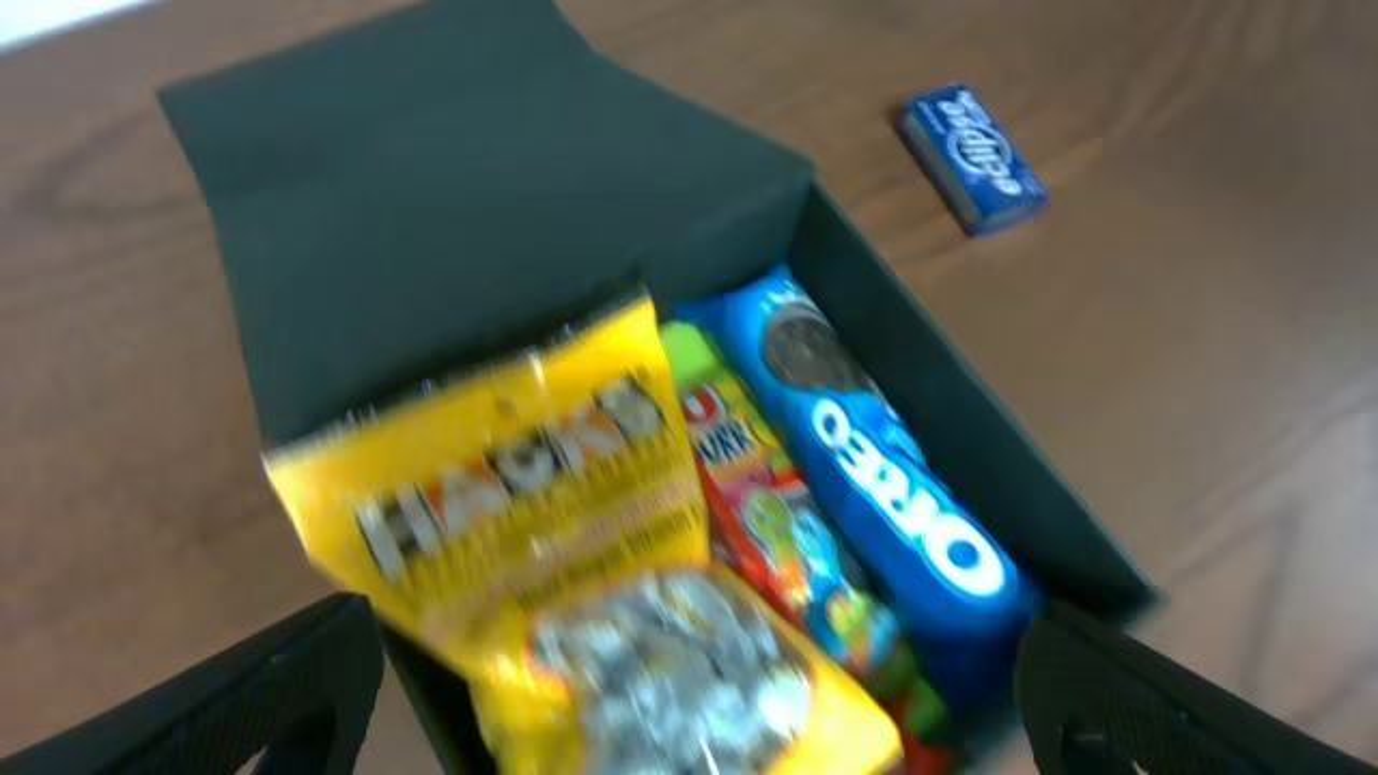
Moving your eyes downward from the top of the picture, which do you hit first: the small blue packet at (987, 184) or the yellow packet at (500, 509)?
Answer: the small blue packet
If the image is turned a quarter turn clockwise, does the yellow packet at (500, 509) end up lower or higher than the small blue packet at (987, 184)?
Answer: higher
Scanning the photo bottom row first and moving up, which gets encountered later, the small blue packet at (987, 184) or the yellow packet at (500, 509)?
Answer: the small blue packet
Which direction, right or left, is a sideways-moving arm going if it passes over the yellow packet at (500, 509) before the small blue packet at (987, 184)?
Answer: right
